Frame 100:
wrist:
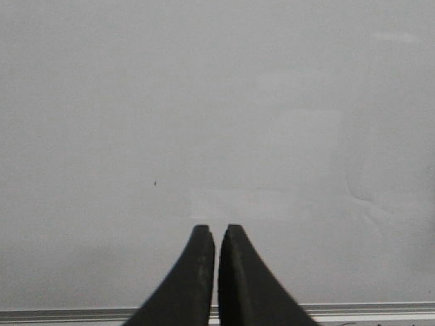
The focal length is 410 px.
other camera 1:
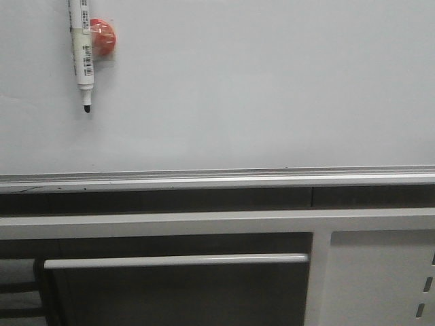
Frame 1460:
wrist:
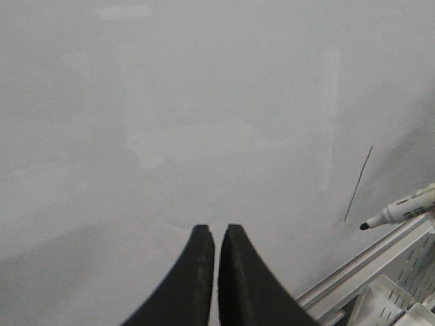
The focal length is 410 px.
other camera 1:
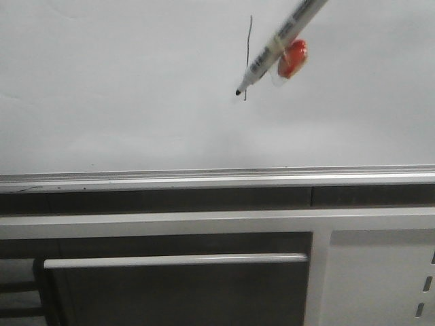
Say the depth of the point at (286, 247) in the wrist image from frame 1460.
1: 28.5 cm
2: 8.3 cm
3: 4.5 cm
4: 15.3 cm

1

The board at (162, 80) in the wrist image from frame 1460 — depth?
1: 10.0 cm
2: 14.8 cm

2

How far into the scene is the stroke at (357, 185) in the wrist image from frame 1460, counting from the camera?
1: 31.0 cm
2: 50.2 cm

1

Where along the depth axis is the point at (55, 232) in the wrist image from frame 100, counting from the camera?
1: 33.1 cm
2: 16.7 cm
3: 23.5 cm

3

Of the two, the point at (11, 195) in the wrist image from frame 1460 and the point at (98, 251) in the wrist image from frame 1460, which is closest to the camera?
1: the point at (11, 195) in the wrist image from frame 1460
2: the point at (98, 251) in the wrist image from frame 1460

1

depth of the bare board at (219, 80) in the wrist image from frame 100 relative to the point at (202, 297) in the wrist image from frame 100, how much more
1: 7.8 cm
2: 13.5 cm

2

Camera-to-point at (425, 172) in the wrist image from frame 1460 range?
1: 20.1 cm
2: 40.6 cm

2

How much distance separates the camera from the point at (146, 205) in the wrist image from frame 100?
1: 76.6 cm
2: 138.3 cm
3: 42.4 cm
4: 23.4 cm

4

